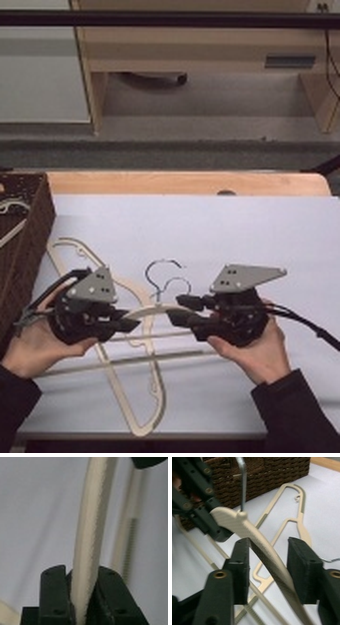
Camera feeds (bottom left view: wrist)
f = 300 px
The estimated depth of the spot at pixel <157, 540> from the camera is 0.26 m.
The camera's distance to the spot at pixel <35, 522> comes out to 0.26 m.
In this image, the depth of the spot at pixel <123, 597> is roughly 0.08 m.
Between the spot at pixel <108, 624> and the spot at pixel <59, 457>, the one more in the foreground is the spot at pixel <108, 624>.
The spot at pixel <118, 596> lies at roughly 0.09 m from the camera.
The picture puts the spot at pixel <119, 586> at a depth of 0.09 m.
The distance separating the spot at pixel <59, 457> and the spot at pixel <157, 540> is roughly 0.12 m.
